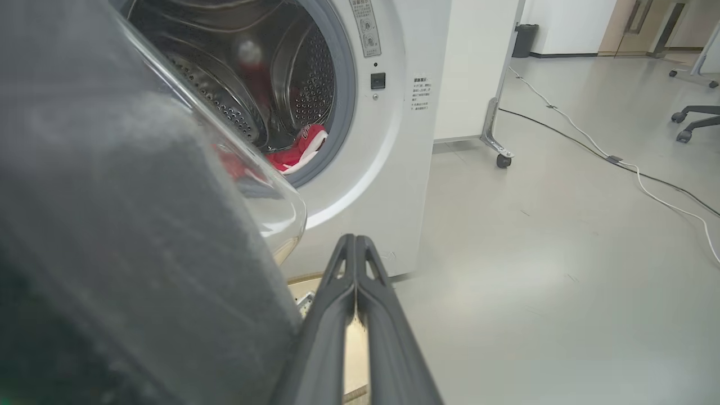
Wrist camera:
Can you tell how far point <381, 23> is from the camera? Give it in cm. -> 33.2
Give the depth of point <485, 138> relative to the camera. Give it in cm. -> 114.2
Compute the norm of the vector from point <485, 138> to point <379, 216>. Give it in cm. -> 85.7
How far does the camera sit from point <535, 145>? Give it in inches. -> 47.4
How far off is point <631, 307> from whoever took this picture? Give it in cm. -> 58.6
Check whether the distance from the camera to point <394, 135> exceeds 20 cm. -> Yes
